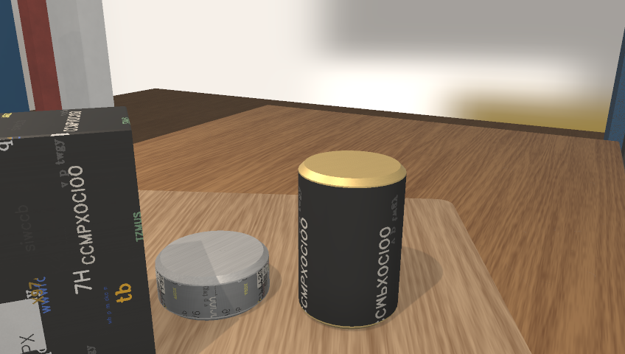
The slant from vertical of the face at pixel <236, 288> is 0°.
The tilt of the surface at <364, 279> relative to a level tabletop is 90°.
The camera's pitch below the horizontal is 18°.
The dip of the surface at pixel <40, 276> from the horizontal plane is 90°.
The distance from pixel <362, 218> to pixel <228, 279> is 10.5 centimeters.
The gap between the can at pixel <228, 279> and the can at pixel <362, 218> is 2.4 centimeters.
